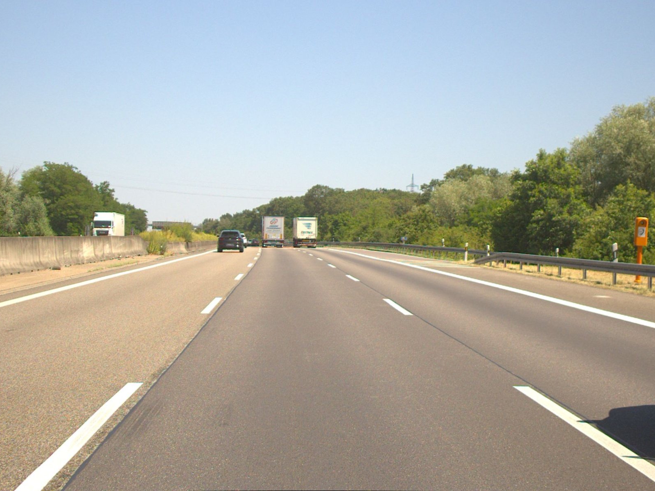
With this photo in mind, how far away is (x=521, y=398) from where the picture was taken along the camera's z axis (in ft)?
41.7

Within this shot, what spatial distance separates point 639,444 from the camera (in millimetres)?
10006

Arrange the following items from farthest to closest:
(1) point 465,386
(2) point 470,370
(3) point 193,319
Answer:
1. (3) point 193,319
2. (2) point 470,370
3. (1) point 465,386

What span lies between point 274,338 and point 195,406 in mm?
7308

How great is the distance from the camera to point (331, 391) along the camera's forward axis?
42.3 feet

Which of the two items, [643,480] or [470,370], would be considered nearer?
[643,480]

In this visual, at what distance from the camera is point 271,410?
11.6 m

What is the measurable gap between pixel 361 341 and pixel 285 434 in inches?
339

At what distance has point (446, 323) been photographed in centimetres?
2244

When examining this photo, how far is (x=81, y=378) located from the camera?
1385 centimetres

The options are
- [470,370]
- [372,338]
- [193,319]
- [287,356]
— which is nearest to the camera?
[470,370]

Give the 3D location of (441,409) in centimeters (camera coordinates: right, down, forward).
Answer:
(96, 138, 1188)

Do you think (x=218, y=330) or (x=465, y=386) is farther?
(x=218, y=330)

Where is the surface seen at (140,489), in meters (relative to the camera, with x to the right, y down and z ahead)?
(-1.08, 1.40, 8.07)

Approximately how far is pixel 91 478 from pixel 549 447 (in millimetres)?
3348

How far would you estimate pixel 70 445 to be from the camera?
31.2 ft

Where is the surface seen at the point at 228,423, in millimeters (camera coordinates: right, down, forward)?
(-757, 1350, 10717)

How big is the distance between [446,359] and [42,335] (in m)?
5.72

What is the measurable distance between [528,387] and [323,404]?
2526 mm

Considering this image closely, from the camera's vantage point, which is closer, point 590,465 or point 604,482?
point 604,482

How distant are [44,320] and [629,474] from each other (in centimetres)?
1426

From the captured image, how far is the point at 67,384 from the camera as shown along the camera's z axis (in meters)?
13.3

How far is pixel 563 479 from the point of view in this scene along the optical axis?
859cm
